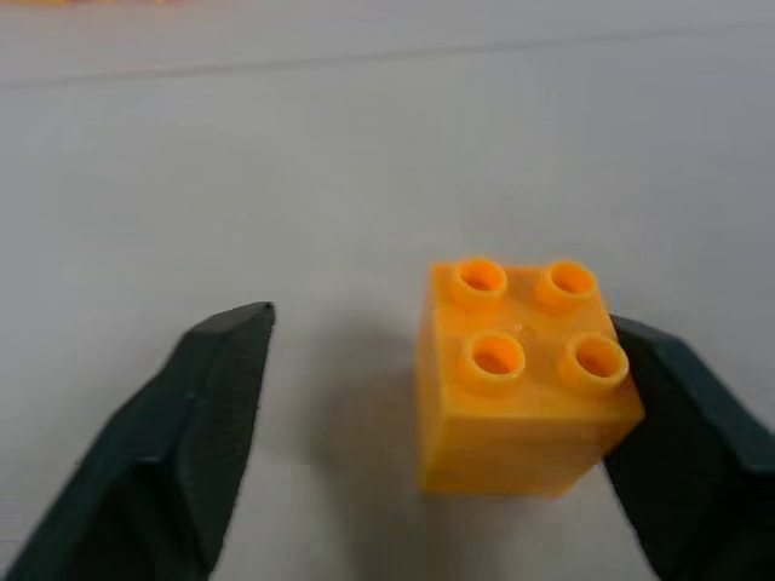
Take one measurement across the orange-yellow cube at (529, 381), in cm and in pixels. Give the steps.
Physical span ≈ 4.5 cm
Opposite edges: (526, 493), (534, 267)
Span in pixels = √((534 - 526)² + (493 - 267)²) = 226 px
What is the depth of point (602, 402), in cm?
7.5
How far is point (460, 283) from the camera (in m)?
0.086
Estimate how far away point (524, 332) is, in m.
0.085
